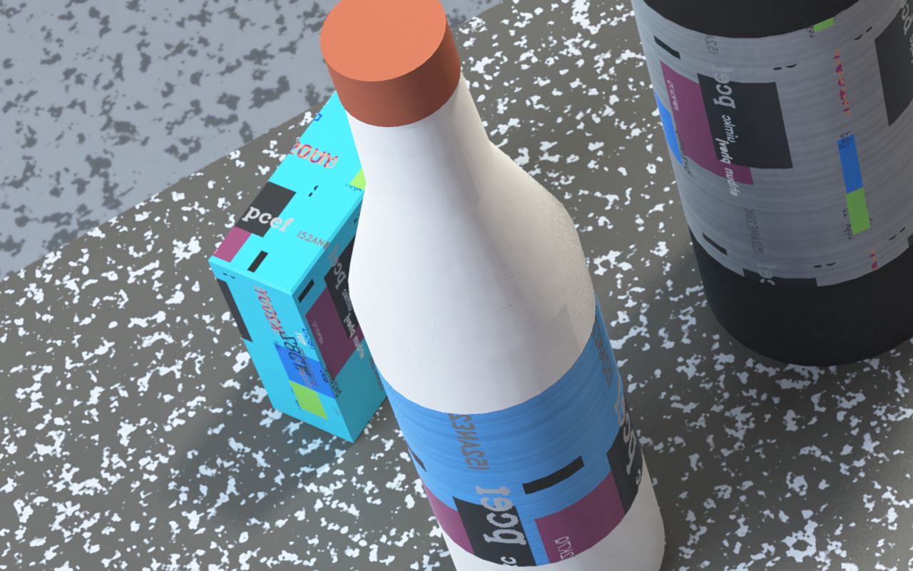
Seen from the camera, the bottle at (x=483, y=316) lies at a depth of 0.84 metres.
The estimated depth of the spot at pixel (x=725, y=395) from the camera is 0.99 metres.
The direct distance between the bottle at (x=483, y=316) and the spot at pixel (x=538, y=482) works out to 0.07 metres.
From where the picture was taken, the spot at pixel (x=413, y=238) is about 0.82 metres away.
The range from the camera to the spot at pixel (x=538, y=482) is 0.89 metres.
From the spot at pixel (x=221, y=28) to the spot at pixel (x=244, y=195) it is 1.30 metres.
